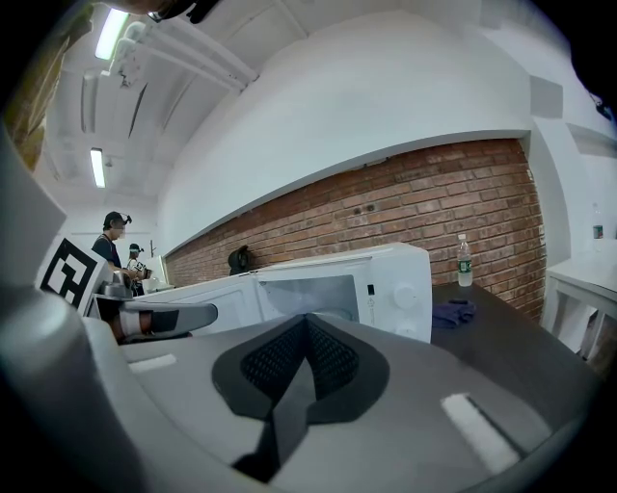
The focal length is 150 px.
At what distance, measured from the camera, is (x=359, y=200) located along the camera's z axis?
0.741 meters

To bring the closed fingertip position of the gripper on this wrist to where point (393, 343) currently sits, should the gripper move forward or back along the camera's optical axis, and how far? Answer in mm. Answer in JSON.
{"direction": "back", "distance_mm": 45}

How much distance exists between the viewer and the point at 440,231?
1.845 ft

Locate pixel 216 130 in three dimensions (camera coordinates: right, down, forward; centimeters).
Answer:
(-103.6, -127.9, 121.8)

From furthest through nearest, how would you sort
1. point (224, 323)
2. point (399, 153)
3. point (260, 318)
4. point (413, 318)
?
point (399, 153) → point (260, 318) → point (224, 323) → point (413, 318)

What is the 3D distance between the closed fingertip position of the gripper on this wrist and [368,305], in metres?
0.225

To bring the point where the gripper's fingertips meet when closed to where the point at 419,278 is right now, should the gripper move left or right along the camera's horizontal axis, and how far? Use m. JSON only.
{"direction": "right", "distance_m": 0.189}

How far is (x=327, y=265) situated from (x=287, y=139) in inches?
33.67

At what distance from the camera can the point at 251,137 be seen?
3.066ft

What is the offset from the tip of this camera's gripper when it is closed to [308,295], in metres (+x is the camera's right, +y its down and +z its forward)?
(0.003, 0.181, 0.542)

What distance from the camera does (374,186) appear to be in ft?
2.291

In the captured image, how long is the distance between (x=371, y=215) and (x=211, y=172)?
1.512 meters

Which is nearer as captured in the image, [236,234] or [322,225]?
[322,225]

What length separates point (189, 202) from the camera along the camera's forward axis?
152.2 cm

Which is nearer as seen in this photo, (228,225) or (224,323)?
(224,323)

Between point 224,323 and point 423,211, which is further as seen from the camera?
point 423,211

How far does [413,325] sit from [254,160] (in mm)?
1174

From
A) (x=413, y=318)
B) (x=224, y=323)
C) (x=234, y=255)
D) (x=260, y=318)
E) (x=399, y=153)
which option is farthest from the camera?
(x=234, y=255)

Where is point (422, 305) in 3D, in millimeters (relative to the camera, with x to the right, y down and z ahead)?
(194, 105, 200)

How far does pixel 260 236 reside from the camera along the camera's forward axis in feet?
3.586

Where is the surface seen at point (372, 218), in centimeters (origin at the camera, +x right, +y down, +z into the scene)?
(33.0, -13.7, 71.4)

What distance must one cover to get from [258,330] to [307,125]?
981 millimetres

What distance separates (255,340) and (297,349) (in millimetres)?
39

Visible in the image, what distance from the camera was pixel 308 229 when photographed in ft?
2.918

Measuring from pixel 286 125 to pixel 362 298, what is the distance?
1.039 meters

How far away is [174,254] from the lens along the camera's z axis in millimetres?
2405

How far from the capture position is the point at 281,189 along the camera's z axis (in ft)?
2.769
